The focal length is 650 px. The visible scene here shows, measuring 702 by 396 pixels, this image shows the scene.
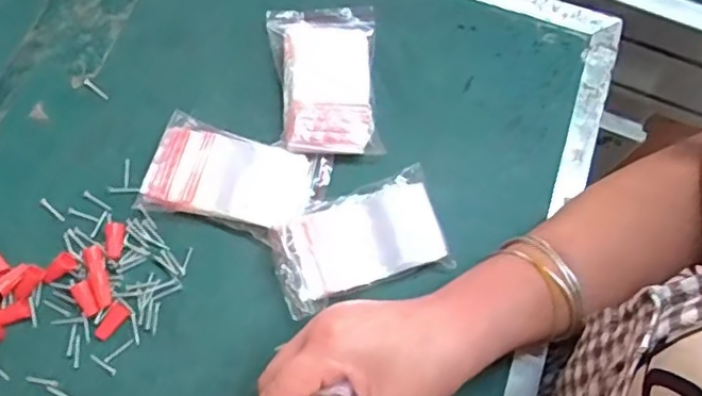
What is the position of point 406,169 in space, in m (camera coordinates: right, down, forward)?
(0.037, -0.019, 0.431)

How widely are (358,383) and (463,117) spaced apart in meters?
0.215

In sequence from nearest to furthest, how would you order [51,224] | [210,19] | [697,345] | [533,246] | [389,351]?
[697,345] → [389,351] → [533,246] → [51,224] → [210,19]

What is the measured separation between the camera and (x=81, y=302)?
40.5cm

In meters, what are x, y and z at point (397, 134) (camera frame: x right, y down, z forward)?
(0.032, -0.043, 0.445)

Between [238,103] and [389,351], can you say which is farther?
[238,103]

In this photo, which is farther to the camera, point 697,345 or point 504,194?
point 504,194

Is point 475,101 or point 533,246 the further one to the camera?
point 475,101

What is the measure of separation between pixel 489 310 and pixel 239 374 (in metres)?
0.159

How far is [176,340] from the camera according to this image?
0.407m

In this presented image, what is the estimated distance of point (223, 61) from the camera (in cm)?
46.8

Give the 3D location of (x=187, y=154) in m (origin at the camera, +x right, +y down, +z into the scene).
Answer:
(-0.109, -0.029, 0.432)

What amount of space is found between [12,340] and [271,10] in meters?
0.281

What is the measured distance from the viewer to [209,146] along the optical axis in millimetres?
431

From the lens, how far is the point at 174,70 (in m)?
0.465

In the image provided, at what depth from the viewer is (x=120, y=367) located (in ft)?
1.318

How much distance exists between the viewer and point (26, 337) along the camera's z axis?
1.325 ft

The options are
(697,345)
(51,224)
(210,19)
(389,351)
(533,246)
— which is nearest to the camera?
(697,345)

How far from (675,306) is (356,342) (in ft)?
0.485

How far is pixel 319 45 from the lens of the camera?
45.8cm

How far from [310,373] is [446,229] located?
0.483 feet

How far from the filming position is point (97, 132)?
1.473 feet

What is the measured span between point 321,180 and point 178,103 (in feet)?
0.379
